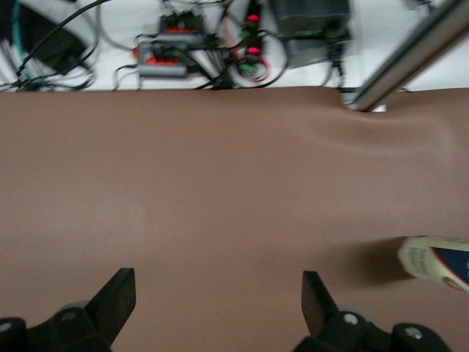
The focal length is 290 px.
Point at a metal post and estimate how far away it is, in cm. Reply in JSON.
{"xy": [410, 52], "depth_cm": 35.9}
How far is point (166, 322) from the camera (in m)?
0.488
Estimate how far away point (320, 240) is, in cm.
51.2
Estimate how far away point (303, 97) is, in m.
0.550
